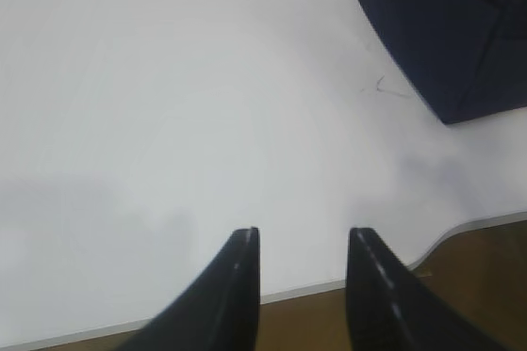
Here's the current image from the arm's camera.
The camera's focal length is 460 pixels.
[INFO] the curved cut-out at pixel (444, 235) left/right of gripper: Right.
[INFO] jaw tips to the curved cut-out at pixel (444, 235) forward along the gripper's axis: 205 mm.
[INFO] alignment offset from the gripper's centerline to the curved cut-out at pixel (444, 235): Right 110 mm, down 118 mm.
